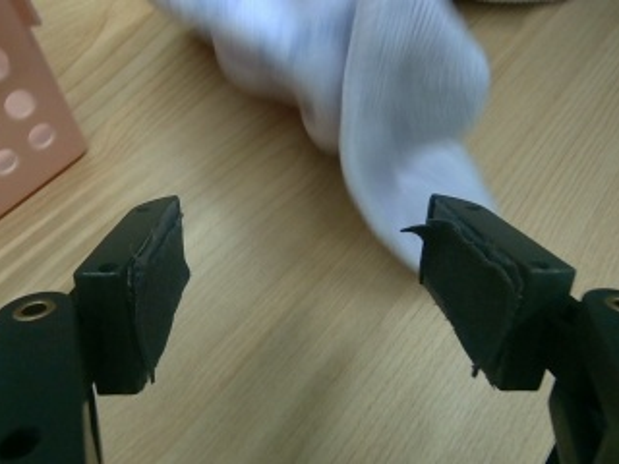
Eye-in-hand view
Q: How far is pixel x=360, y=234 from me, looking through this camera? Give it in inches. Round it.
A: About 6in.
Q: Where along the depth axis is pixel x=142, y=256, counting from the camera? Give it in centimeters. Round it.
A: 7cm.
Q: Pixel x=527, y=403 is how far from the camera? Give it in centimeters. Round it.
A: It's 13cm away.
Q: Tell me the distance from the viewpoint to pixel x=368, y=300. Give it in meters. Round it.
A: Approximately 0.14m.
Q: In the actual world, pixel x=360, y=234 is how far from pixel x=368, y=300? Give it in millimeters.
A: I get 25mm.
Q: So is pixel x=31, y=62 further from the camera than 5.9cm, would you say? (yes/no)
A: Yes.
